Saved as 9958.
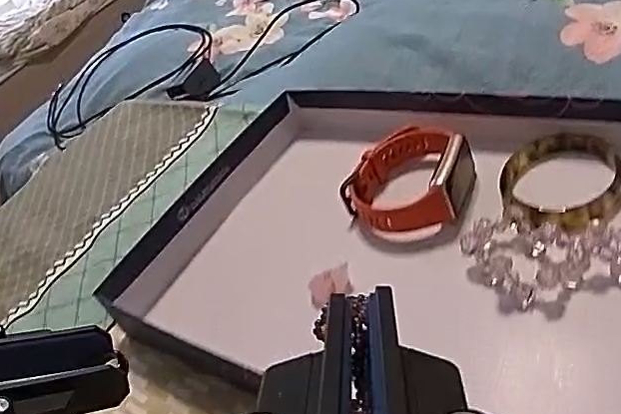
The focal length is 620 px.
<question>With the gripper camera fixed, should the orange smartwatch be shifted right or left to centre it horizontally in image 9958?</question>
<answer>Left</answer>
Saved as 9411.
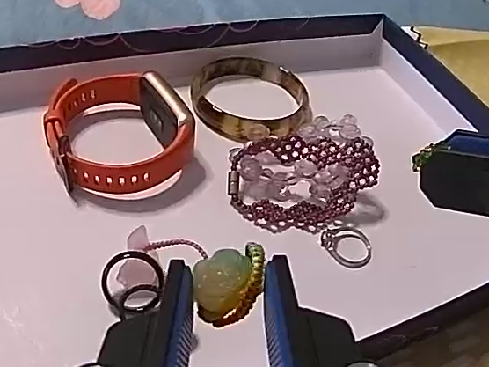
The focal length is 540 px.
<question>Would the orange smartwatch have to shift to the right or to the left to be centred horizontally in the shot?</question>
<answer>Right</answer>
